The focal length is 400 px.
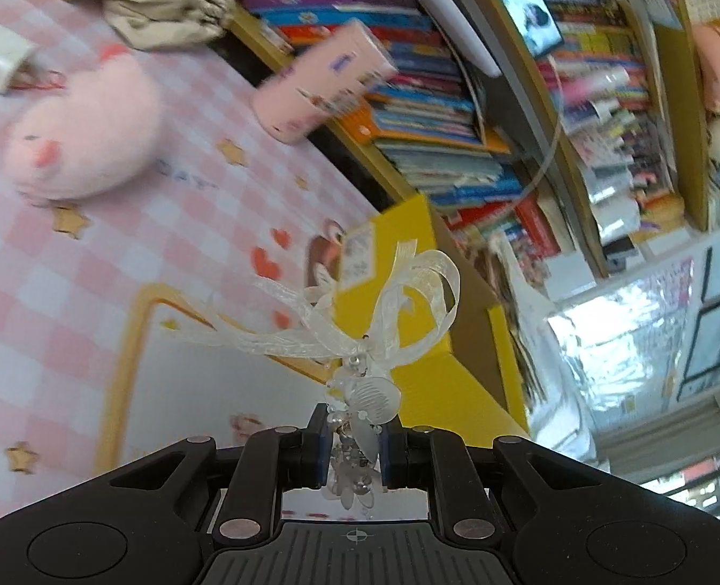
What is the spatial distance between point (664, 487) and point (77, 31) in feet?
15.21

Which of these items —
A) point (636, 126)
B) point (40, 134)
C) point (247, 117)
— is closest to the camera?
point (40, 134)

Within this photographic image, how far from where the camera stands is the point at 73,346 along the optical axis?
17.6 centimetres

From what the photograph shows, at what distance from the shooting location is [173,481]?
2.70 inches

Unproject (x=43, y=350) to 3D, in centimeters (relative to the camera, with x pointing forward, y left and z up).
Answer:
(15.9, 16.4, -2.7)

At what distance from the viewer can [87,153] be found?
0.17m

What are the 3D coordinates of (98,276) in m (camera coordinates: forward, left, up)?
(0.205, 0.158, 0.012)

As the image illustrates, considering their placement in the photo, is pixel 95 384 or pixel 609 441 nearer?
pixel 95 384

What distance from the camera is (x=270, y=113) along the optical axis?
0.43 meters

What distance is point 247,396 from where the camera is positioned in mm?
271

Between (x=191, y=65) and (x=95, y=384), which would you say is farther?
(x=191, y=65)

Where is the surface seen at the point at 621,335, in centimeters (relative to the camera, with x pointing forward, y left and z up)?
(159.1, -122.9, -18.3)

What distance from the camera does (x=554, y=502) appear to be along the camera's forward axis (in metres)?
0.06

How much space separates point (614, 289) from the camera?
817 millimetres

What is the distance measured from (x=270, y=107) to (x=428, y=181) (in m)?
0.36

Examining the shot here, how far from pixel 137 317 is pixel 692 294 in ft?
6.51

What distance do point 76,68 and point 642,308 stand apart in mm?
1891

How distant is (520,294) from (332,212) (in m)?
0.52

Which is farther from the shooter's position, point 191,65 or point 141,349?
point 191,65

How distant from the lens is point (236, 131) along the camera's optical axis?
391 mm

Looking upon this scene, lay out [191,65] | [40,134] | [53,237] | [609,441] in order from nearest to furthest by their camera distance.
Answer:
1. [40,134]
2. [53,237]
3. [191,65]
4. [609,441]

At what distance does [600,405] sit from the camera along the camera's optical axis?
235.5cm

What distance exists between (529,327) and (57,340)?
83.8 cm
